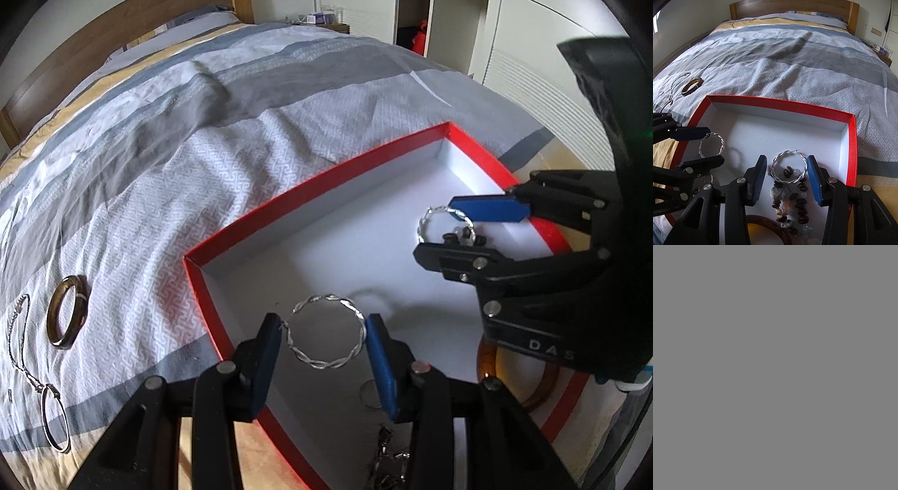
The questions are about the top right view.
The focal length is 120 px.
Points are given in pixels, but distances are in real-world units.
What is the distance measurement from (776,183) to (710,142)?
0.11m

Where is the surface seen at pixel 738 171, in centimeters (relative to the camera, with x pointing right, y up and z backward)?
(-4.5, -5.6, -12.2)

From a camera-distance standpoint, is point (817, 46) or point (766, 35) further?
point (766, 35)

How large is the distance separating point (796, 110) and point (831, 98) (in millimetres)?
76

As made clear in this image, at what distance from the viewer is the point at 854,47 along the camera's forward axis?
355 mm

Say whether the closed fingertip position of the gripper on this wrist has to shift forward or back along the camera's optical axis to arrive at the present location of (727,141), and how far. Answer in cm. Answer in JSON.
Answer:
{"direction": "forward", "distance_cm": 1.9}

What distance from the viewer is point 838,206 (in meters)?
0.04

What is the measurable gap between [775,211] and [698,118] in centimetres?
15.8

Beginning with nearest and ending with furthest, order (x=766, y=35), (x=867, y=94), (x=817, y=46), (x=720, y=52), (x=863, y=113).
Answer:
(x=863, y=113), (x=867, y=94), (x=817, y=46), (x=720, y=52), (x=766, y=35)

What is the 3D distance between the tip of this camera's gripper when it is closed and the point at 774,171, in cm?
2.0

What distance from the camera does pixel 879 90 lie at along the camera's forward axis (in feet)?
0.55

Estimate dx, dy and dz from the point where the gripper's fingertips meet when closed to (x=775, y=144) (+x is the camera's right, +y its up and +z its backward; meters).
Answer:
(-0.014, 0.018, -0.007)

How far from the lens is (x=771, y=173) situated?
0.11 meters

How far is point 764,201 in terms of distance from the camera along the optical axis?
0.10 metres

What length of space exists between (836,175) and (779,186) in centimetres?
6.2

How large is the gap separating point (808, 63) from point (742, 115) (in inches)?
7.30

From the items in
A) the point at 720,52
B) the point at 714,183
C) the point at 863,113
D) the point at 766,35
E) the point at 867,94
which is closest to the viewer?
the point at 714,183

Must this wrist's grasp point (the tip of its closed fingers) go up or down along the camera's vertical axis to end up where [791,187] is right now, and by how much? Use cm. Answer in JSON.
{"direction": "down", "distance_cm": 2.1}

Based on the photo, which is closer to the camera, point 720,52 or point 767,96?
point 767,96

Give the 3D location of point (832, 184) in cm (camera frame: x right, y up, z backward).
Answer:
(3.8, -4.2, -6.4)

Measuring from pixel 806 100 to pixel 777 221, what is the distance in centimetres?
15.9

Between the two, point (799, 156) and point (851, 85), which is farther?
point (851, 85)

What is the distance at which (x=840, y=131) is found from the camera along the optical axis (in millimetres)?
124

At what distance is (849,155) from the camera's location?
0.304ft

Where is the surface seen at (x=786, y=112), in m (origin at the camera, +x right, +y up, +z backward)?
(0.012, 0.011, -0.134)

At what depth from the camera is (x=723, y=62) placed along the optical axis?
0.976 feet

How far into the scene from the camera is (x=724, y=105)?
0.16 metres
